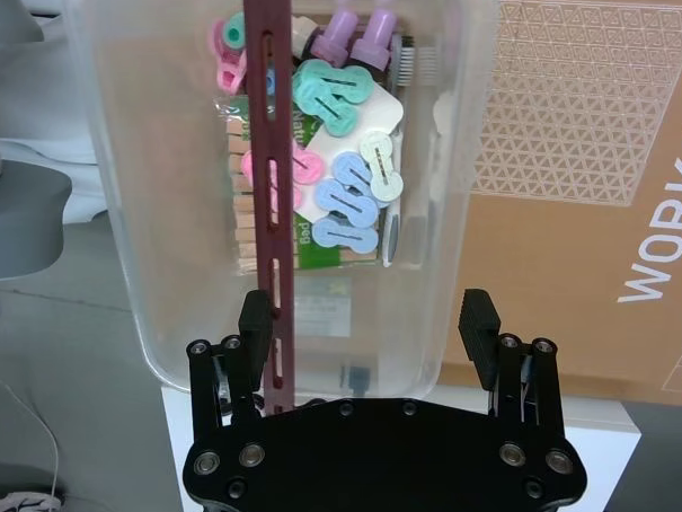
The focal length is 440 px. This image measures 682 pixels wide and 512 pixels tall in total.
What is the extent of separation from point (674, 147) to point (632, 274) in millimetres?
116

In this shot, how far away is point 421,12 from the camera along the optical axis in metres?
0.310

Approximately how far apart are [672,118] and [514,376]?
316 millimetres

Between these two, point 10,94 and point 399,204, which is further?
point 10,94

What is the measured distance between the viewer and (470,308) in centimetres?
16.8

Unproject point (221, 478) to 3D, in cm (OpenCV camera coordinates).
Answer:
(-2.9, 5.3, 10.5)

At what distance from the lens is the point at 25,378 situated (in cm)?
122.8

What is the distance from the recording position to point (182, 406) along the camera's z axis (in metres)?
0.465

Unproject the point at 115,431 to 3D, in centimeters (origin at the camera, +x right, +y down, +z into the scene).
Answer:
(-67.1, 52.2, 129.4)

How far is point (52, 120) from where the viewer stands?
1.648ft

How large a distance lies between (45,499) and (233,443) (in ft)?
5.795

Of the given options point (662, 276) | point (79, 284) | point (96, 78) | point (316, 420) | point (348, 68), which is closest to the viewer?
point (316, 420)

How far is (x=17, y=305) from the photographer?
1124 mm

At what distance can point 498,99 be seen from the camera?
346 millimetres

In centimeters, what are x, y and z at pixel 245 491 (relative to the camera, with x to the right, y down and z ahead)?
(-2.3, 5.6, 10.5)

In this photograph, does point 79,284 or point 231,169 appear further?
point 79,284

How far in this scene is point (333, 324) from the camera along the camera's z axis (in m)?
0.345

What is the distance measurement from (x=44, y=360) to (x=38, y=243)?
3.290 ft

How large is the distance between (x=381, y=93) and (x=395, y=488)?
27.9cm

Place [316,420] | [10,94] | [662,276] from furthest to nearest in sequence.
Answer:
[10,94]
[662,276]
[316,420]

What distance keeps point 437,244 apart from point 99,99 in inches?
7.21

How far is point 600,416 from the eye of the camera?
0.464 meters

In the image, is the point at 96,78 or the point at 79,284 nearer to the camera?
the point at 96,78
